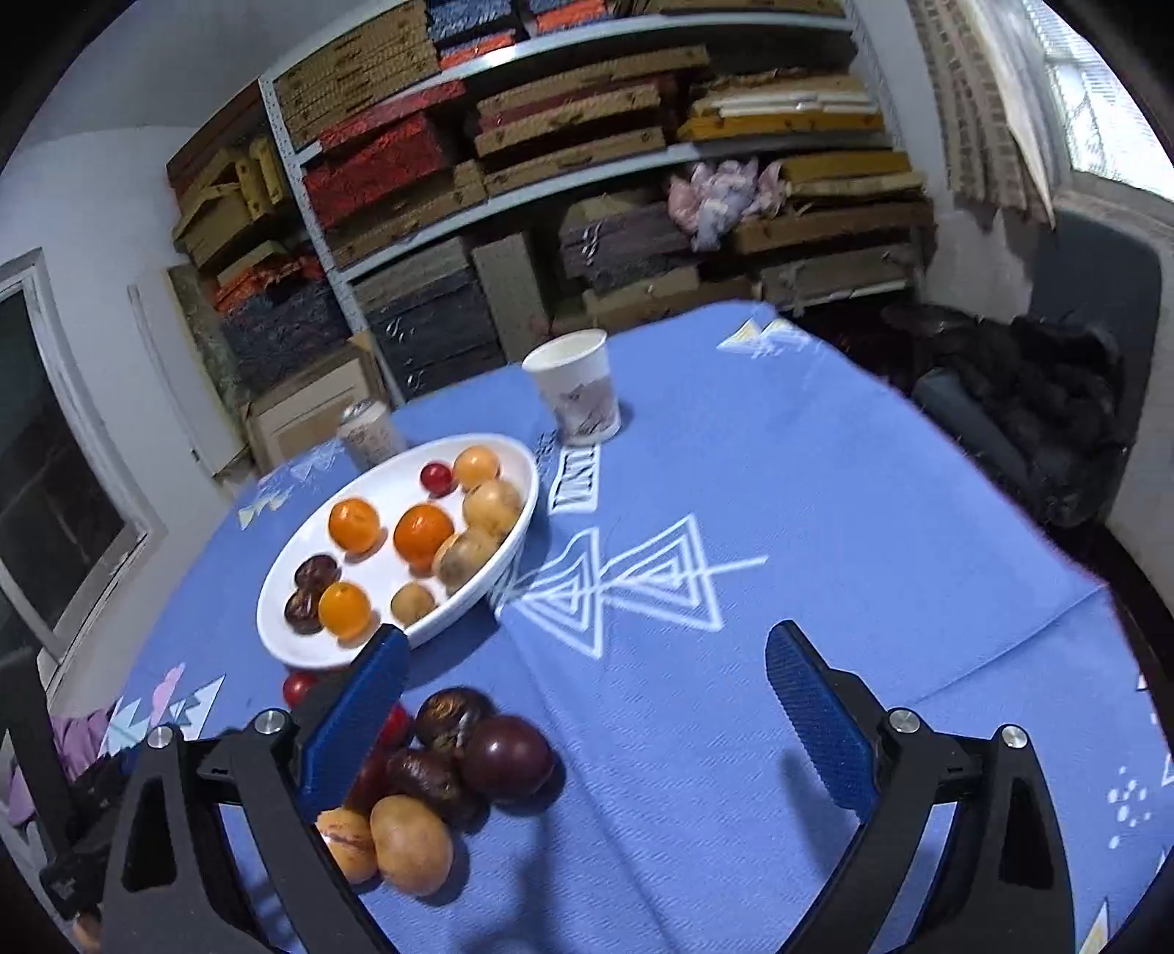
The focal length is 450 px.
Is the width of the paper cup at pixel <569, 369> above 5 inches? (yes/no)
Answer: No
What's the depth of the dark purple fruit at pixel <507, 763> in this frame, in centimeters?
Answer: 15.3 centimeters
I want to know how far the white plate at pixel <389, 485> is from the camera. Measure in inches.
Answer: 16.2 inches
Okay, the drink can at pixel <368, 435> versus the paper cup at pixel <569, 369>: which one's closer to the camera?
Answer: The paper cup
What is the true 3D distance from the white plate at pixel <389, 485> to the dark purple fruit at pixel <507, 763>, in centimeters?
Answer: 32.8 centimeters
